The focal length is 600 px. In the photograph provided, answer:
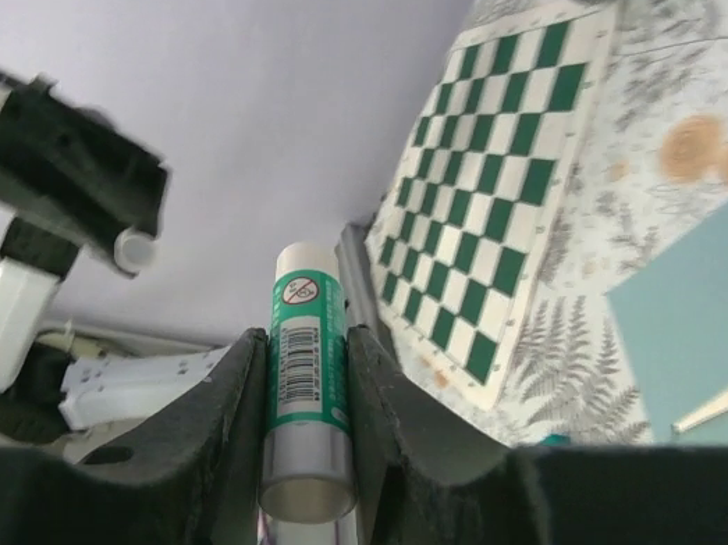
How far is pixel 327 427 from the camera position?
0.118 metres

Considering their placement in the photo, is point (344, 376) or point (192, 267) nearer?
point (344, 376)

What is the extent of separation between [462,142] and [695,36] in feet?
0.868

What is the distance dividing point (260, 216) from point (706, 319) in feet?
2.163

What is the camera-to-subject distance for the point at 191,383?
1.998 ft

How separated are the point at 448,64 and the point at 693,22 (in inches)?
13.56

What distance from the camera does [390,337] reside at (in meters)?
0.688

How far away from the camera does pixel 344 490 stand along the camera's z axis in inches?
4.41

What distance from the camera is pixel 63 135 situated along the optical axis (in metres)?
0.325

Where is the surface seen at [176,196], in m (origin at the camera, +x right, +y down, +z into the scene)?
(-0.271, -0.109, 0.841)

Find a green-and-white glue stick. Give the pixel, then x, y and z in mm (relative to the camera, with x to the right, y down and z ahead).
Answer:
[306,342], at (-13, 16, 138)

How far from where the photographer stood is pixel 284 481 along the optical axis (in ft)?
0.360

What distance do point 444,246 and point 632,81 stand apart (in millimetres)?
243

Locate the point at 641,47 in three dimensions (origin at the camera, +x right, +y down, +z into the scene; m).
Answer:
(0.182, -0.149, 0.410)

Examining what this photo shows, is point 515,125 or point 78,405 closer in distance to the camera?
point 515,125

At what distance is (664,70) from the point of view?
15.25 inches

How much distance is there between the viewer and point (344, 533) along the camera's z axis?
2.226ft

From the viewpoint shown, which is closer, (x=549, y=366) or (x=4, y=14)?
(x=549, y=366)
